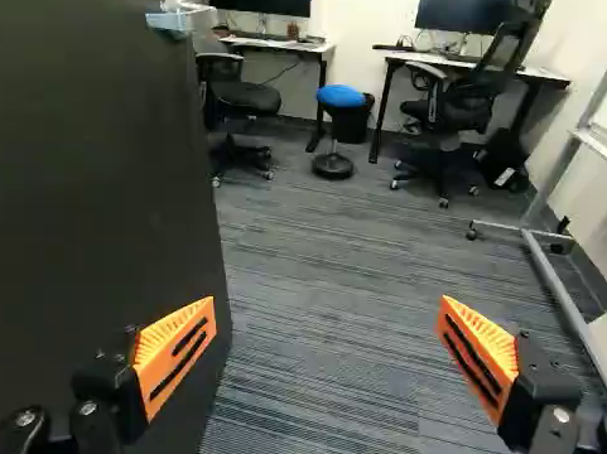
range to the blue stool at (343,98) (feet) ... 6
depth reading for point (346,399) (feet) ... 3
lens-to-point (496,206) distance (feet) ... 7
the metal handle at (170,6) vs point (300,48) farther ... point (300,48)
